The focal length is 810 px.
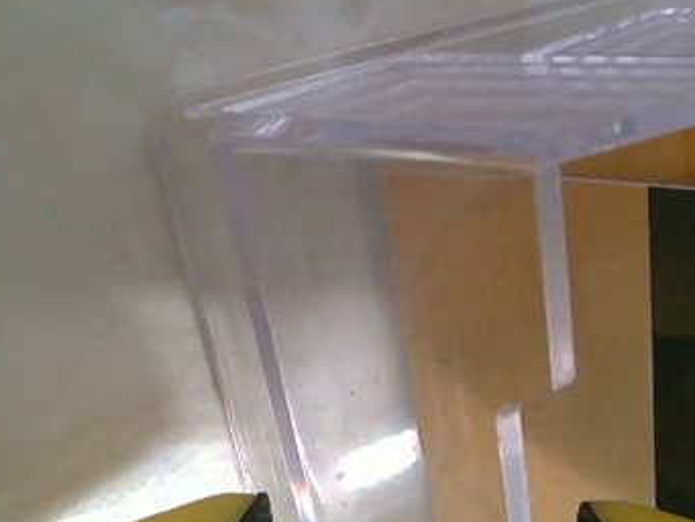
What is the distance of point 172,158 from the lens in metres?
0.09

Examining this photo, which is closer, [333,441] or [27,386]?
[27,386]

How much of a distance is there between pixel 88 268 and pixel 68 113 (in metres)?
0.02

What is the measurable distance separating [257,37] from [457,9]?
3.0 cm

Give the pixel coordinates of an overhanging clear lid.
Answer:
(636, 62)

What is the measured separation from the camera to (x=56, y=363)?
94 millimetres

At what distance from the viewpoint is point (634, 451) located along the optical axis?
94 mm

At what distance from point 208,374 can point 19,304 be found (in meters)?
0.03

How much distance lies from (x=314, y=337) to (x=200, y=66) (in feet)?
0.13

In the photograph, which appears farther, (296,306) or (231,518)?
(296,306)

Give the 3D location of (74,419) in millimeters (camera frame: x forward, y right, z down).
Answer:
(97, -32, 18)

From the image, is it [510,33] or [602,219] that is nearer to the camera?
[602,219]

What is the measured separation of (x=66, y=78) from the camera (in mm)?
86

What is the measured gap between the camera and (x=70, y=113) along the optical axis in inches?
3.45

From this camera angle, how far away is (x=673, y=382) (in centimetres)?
8.7

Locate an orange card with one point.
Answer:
[484,423]

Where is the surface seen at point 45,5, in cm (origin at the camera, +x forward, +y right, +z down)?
(8.3, -3.0, -2.6)

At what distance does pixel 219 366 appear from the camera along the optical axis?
10.5cm

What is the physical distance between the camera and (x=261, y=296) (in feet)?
0.34
